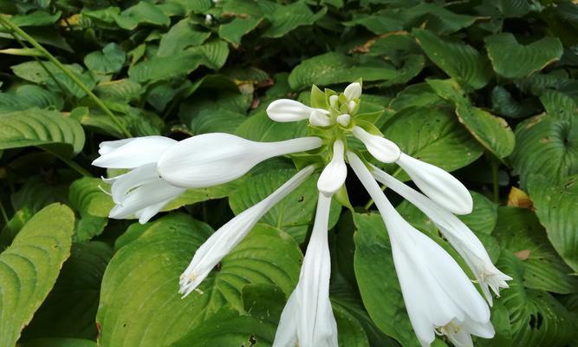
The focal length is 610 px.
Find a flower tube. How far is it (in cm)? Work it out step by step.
Location: (233, 235)
Edges: (179, 291), (313, 166)
Span in pixels = √((313 - 179)² + (291 - 166)²) = 183 px
Physical span ≈ 9.7 cm
Distance = focal length × physical span / span in pixels = 610 × 9.7 / 183 = 32.3 cm
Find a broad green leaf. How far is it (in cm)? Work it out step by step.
Location: (340, 71)
Edges: (290, 75), (417, 62)
Span in pixels = √((417 - 290)² + (75 - 62)²) = 128 px
Physical span ≈ 15.8 cm
Distance = focal length × physical span / span in pixels = 610 × 15.8 / 128 = 75.3 cm
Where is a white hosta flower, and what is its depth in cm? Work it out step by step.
Location: (221, 157)
Edges: (157, 167), (320, 141)
Span in pixels = √((320 - 157)² + (167 - 141)²) = 165 px
Physical span ≈ 8.3 cm
Distance = focal length × physical span / span in pixels = 610 × 8.3 / 165 = 30.7 cm
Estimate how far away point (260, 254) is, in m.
0.434
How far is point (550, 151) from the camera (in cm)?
58.1
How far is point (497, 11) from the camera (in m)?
0.858
